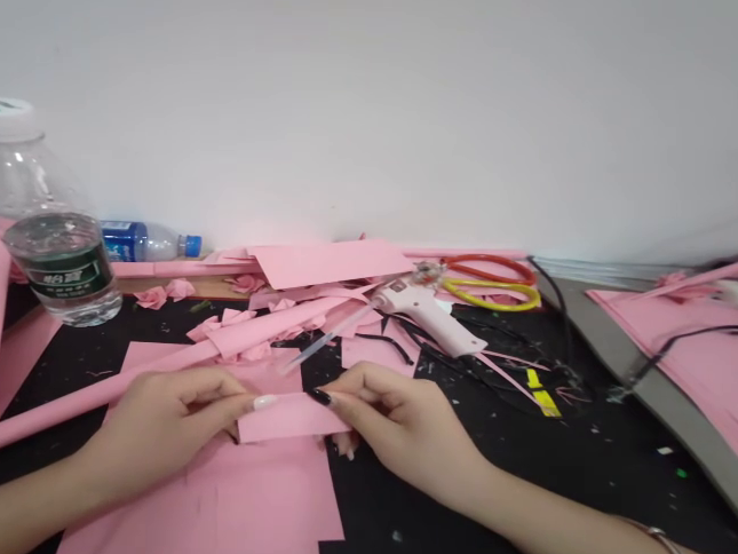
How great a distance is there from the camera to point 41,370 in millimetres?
224

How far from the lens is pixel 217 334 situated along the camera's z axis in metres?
0.274

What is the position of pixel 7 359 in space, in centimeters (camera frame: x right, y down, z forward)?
(-28.8, 9.0, 22.0)

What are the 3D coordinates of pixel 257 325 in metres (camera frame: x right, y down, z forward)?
(-0.094, 0.055, 0.297)

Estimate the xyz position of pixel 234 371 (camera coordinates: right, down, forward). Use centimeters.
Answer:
(-11.0, 10.6, 28.2)

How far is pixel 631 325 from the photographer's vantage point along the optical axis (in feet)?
1.490

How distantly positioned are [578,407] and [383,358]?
168 mm

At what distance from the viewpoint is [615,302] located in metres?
0.482

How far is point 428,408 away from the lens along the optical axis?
0.232 metres

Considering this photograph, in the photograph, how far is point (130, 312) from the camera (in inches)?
11.52

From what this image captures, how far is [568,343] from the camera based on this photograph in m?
0.422

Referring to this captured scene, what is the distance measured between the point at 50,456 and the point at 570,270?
57.9 cm

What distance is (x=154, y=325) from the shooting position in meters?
0.292

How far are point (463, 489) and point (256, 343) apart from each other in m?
0.177

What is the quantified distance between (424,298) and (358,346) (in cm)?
9.5

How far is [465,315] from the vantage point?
428 millimetres

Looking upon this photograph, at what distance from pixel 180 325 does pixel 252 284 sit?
9.3 centimetres
